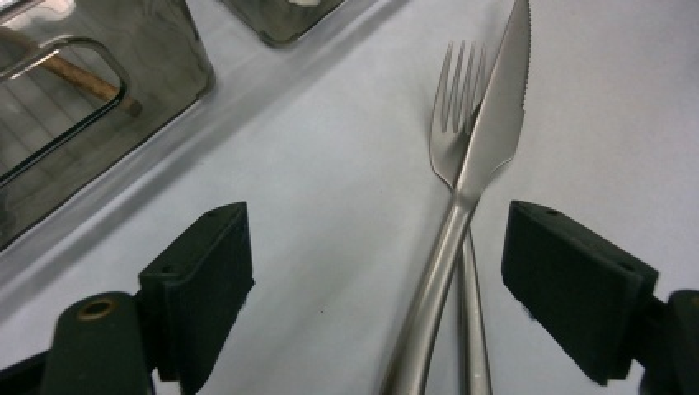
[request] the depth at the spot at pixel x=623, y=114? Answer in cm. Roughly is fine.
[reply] 19 cm.
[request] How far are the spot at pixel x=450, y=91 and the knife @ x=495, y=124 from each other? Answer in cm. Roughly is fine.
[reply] 3 cm.
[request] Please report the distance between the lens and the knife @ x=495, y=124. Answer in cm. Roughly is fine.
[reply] 16 cm.
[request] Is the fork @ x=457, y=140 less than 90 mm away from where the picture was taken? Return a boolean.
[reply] False
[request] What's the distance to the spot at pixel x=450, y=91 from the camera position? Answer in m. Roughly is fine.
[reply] 0.18 m.
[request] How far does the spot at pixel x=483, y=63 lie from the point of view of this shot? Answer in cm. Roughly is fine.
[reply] 19 cm.
